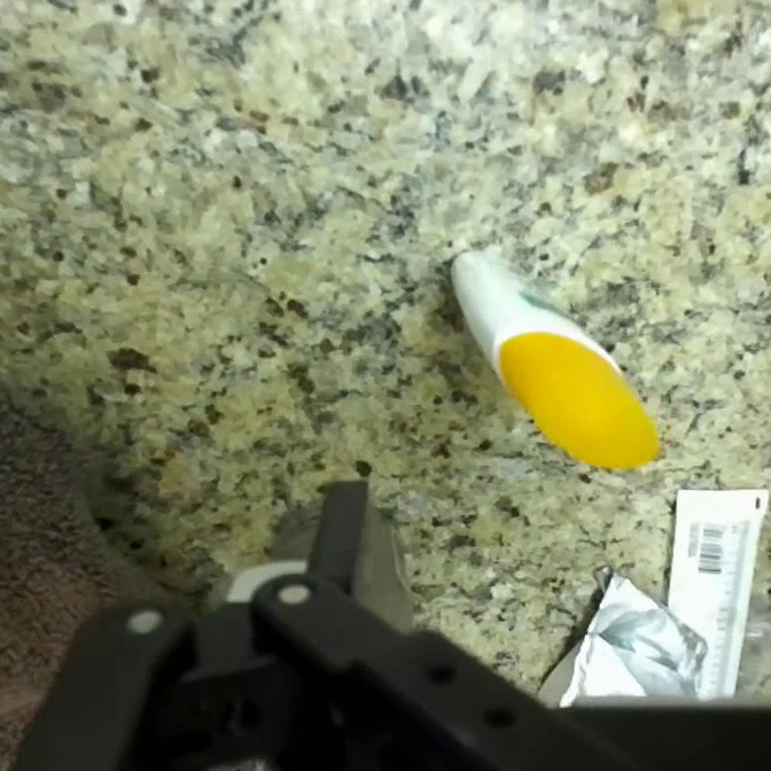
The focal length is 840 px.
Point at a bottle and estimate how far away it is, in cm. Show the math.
Pixel: (555, 370)
Opposite edges: (511, 392), (585, 334)
Span in pixels = sqrt((585 - 511)^2 + (392 - 334)^2) = 94 px
True span: about 2.4 cm
Depth = focal length * true span / span in pixels = 840 * 2.4 / 94 = 21.4 cm
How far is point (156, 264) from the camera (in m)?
0.278
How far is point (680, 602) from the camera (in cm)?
36.0
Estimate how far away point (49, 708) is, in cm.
9.2
